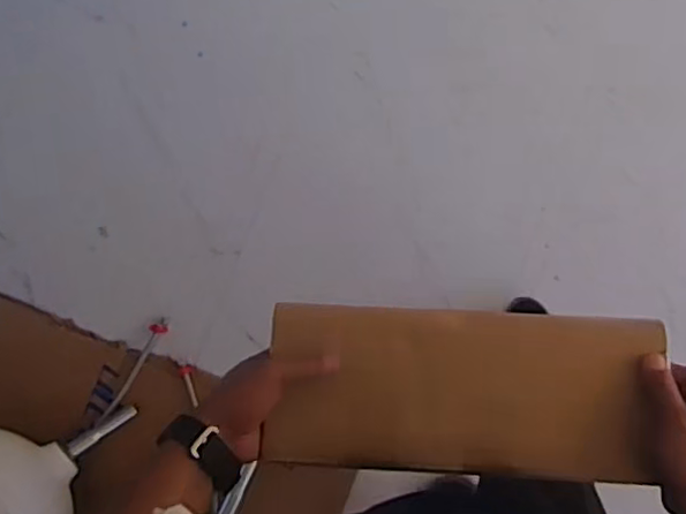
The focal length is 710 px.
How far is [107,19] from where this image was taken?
1.649m

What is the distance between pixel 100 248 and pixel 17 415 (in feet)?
1.382

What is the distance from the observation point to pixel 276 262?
1631mm

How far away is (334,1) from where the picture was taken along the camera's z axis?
61.42 inches

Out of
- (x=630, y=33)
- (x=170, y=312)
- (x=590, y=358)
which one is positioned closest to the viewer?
(x=590, y=358)

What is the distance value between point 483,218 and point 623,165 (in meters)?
0.321

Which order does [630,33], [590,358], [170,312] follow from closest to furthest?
1. [590,358]
2. [630,33]
3. [170,312]

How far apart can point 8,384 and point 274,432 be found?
1291 mm

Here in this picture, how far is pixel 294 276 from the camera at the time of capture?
163.4 cm

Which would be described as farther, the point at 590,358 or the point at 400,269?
the point at 400,269

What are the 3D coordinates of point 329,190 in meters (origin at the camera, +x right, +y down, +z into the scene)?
(-0.031, -0.151, 1.626)

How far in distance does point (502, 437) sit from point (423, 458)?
0.231 feet

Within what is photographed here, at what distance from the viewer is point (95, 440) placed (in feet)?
5.434

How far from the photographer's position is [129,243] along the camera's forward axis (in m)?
1.682

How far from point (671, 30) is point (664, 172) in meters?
0.304

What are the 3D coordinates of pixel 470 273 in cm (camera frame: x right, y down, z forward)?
(28.4, 3.7, 156.8)

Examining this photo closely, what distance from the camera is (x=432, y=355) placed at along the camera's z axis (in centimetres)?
61.7

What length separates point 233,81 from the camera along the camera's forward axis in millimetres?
1619

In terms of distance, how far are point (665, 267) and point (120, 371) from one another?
4.110 ft

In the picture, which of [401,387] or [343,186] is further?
[343,186]

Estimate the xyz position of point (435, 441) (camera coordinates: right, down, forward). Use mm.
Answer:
(79, 158, 606)

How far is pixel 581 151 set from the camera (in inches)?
58.86

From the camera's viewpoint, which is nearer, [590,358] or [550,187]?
[590,358]
